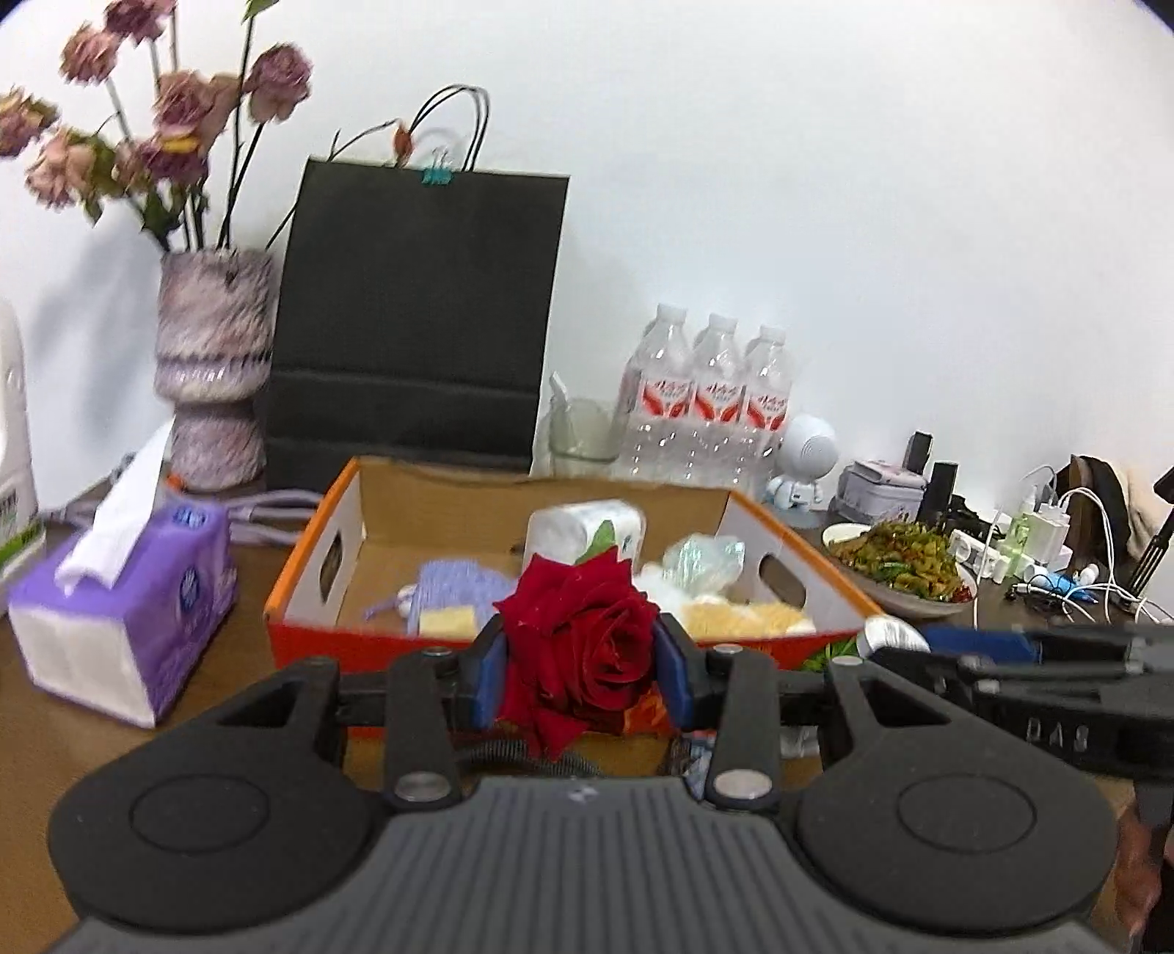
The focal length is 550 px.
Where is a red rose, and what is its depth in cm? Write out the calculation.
Location: (577, 624)
Opposite edges: (575, 566), (582, 732)
Span in the image = sqrt((582 - 575)^2 + (732 - 566)^2) = 166 px
Actual span ≈ 4.3 cm
Distance = focal length * actual span / span in the image = 550 * 4.3 / 166 = 14.2 cm
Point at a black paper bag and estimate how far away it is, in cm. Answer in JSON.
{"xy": [409, 339], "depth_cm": 45.9}
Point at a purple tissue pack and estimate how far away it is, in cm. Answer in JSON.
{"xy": [173, 574], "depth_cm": 22.4}
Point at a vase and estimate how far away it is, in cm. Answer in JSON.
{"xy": [213, 343], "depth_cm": 41.1}
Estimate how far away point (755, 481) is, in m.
0.64
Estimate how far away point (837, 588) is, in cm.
33.1
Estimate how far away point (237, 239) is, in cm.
48.1
